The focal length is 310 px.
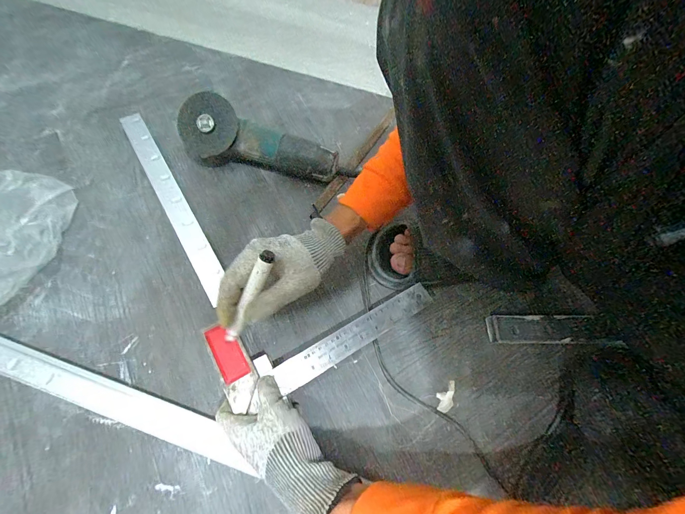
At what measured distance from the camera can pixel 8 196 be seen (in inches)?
18.36

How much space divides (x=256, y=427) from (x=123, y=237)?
15.58 inches

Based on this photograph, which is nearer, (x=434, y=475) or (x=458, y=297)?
(x=434, y=475)

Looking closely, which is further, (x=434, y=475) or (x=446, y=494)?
(x=434, y=475)

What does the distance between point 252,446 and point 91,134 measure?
2.114 ft

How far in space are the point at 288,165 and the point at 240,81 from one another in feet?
0.892

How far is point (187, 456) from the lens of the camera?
0.399 metres

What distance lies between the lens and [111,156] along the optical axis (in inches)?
22.45

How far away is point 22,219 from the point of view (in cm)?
46.5

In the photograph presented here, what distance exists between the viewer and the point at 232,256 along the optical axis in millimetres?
505

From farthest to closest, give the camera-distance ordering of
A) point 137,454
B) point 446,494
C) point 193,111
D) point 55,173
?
point 55,173
point 193,111
point 137,454
point 446,494

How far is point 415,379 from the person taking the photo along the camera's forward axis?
45.8 cm

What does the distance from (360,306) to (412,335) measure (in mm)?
92

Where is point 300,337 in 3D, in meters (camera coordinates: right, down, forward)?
(-0.063, 0.122, 0.468)

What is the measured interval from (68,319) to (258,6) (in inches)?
33.94

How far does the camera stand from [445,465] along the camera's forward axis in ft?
1.364

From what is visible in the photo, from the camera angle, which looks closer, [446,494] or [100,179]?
[446,494]

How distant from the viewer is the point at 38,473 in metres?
0.383

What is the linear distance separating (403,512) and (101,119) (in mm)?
784

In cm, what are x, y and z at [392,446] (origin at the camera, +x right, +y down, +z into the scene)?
(6.8, 25.8, 42.1)

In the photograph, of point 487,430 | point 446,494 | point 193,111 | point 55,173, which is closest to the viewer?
point 446,494

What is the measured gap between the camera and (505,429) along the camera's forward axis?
44.2cm

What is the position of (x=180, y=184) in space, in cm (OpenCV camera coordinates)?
(-28.6, -12.7, 54.5)
